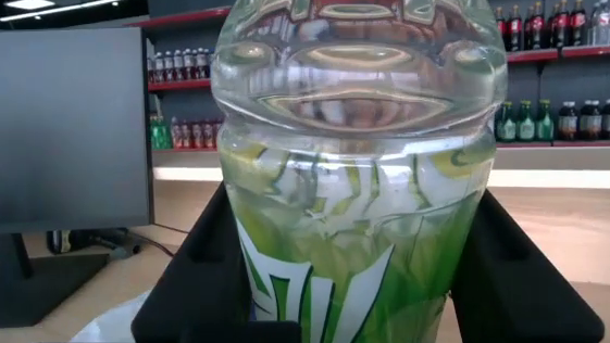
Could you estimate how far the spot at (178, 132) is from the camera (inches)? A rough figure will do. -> 85in
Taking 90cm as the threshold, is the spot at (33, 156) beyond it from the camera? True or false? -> False
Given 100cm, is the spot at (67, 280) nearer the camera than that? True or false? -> True
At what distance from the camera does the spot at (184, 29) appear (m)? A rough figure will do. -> 2.17m
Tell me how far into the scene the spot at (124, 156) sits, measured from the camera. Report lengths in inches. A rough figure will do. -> 21in
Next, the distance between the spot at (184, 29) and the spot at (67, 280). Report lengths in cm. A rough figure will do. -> 191cm
